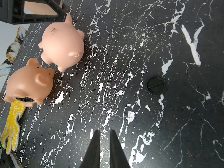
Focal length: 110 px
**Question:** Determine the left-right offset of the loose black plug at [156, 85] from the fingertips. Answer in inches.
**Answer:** 3.7 in to the right

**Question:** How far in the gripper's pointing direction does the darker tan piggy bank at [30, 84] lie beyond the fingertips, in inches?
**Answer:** 6.7 in

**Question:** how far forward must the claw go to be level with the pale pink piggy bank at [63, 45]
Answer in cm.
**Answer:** 18.8 cm

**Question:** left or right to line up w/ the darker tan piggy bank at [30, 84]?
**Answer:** Left

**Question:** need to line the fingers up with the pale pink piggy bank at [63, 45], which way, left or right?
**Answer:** Left

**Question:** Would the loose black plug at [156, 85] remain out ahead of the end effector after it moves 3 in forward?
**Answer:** Yes

